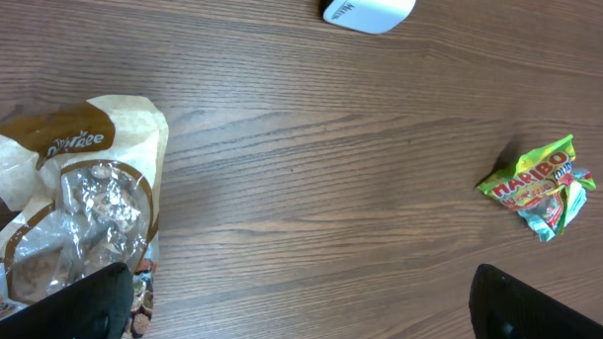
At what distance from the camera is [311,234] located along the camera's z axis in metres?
0.38

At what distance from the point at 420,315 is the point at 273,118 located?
1.137 feet

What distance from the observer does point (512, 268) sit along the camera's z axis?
530 millimetres

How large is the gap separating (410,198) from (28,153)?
1.351ft

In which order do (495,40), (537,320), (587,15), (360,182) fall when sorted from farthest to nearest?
1. (587,15)
2. (495,40)
3. (360,182)
4. (537,320)

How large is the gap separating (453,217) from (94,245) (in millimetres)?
443

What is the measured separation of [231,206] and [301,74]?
16.3 cm

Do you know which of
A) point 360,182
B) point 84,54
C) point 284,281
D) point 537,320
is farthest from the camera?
point 360,182

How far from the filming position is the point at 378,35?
39.8 cm

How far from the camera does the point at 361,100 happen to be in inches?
15.48

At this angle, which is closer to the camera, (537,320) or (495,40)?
(537,320)

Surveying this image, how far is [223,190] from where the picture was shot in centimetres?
33.3

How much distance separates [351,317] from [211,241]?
20.9 centimetres

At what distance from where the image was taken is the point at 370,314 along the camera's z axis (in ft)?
1.38

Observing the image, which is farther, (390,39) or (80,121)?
(390,39)

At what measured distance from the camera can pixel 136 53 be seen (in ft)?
0.96

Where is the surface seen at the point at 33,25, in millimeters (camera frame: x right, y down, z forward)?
(-223, -120, 260)

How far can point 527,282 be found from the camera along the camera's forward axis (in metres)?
0.55

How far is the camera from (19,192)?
0.26m

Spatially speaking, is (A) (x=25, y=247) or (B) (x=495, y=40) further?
(B) (x=495, y=40)

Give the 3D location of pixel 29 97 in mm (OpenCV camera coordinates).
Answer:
(-228, -61, 262)

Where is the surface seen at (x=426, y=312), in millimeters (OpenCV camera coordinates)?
(178, 205, 459)

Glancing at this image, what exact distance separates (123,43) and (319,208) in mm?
261
